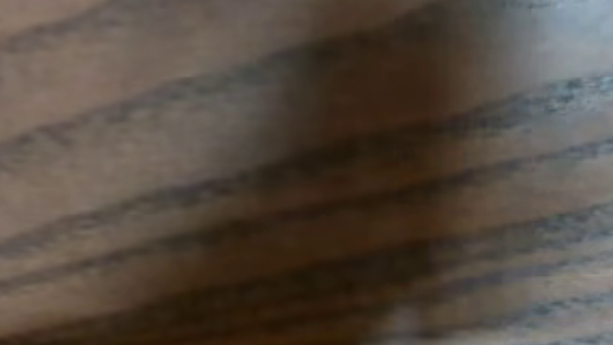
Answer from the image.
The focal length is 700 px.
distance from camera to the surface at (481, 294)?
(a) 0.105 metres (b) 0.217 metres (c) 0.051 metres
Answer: (a) 0.105 metres
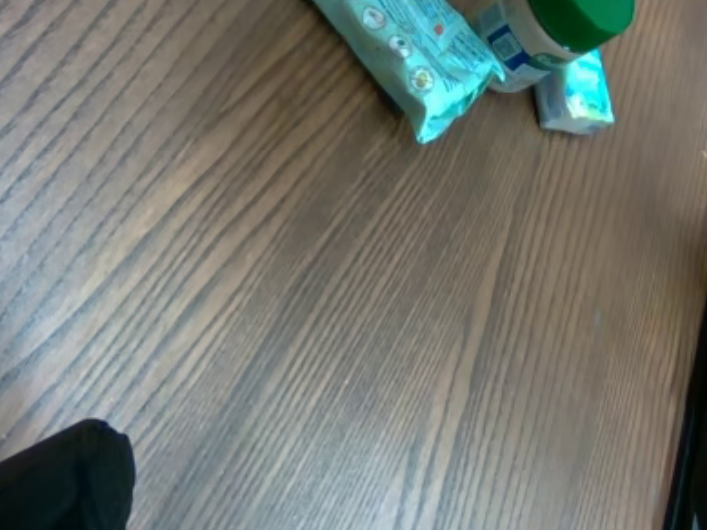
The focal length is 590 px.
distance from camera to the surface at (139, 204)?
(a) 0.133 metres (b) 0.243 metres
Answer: (b) 0.243 metres
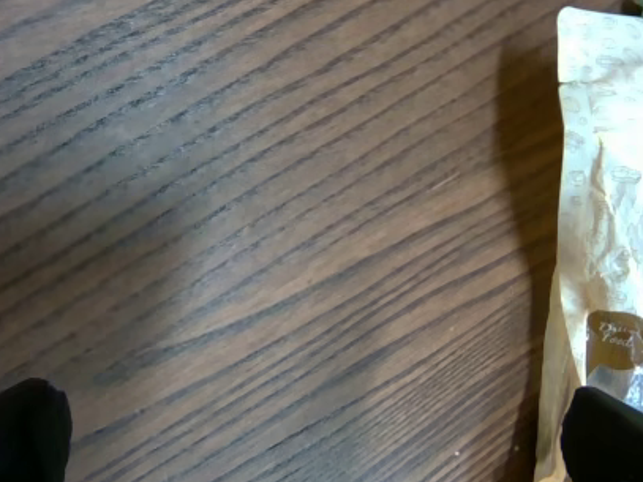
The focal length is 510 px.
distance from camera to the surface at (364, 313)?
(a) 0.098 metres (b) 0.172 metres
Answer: (b) 0.172 metres
